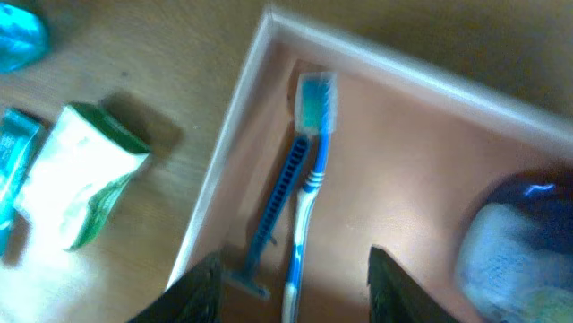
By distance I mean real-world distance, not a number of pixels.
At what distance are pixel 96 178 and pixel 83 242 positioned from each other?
0.174 feet

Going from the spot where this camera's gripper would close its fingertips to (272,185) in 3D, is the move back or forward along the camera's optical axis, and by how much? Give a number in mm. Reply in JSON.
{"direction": "forward", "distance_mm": 107}

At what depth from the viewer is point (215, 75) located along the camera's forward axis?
0.195 m

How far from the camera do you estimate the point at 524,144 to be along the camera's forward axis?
0.173 metres

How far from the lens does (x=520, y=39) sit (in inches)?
6.48

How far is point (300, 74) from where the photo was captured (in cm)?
18.5

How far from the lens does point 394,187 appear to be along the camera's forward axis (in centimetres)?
19.0

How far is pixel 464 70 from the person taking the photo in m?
0.172

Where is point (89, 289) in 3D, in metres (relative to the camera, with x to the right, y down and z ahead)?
(-0.166, 0.110, 0.246)

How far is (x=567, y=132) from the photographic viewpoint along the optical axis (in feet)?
0.556

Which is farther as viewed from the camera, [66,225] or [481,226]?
[66,225]

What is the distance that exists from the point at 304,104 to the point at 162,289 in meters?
0.187

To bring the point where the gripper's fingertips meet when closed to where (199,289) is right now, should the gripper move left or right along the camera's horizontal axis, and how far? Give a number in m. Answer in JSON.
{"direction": "left", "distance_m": 0.020}

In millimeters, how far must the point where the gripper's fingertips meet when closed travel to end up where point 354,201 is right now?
112

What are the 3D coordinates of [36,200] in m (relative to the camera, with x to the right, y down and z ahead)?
(-0.167, 0.027, 0.194)

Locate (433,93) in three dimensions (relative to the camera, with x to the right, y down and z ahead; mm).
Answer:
(89, -40, 172)

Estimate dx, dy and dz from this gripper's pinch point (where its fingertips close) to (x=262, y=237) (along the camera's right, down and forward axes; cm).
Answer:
(-1.5, 2.1, 11.6)

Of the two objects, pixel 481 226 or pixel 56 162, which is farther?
pixel 56 162

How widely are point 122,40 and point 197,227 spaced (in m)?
0.157

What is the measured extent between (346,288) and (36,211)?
221 mm

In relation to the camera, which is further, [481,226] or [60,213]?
[60,213]

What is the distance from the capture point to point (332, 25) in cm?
17.8

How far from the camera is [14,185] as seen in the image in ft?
0.725

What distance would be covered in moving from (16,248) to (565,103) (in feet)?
1.368

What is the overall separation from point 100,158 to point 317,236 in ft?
0.501
